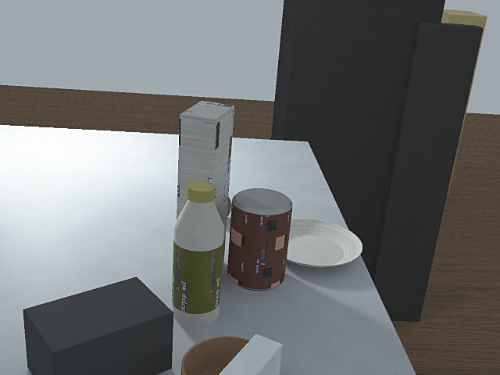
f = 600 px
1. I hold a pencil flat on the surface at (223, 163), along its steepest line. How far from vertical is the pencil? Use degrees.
0
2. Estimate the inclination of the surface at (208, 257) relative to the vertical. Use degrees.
0
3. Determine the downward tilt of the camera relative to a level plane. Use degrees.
22
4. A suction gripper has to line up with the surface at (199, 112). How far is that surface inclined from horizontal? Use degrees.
1
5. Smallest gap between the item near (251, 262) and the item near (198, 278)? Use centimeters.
4.6
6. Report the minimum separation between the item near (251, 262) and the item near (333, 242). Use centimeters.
0.5
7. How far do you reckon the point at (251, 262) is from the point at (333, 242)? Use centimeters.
19.2
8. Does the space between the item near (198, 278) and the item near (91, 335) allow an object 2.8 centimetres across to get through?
yes
